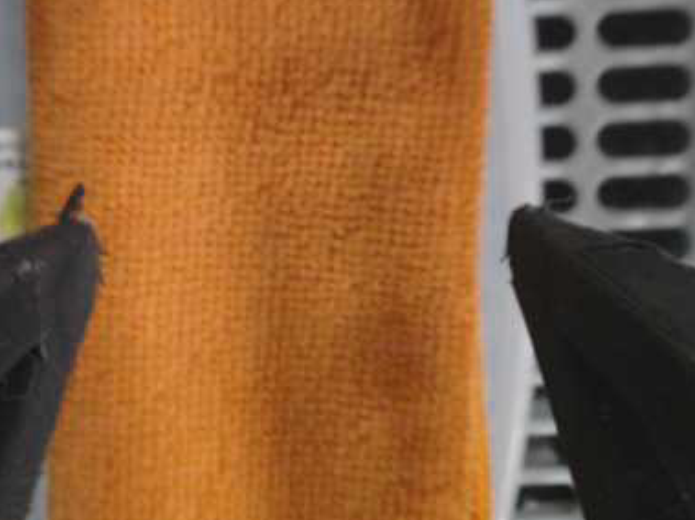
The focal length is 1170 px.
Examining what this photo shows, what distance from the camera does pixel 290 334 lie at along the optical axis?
205 millimetres

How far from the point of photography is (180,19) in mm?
193

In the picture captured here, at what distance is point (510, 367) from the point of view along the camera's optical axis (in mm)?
224

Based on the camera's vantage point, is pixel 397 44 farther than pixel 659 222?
No

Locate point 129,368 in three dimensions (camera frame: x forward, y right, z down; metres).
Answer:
(0.201, -0.037, 0.019)

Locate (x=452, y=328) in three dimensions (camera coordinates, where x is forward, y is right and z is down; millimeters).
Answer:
(201, 18, 12)

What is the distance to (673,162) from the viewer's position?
0.946 ft

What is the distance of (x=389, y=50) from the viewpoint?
19.6cm

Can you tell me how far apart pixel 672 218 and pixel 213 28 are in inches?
5.71

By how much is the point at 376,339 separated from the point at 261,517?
0.127 ft

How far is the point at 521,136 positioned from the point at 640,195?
3.41 inches

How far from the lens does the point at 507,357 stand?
224 mm

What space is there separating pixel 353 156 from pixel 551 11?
0.306 feet

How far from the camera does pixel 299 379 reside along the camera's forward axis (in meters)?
0.206

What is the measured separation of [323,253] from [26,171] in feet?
0.187

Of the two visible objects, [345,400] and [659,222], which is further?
[659,222]

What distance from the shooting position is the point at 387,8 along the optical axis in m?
0.195

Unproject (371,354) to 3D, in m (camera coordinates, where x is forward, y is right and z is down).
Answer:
(0.204, 0.004, 0.016)

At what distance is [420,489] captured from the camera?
20.7 cm

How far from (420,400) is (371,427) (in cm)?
1.0

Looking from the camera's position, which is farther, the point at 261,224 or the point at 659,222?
the point at 659,222
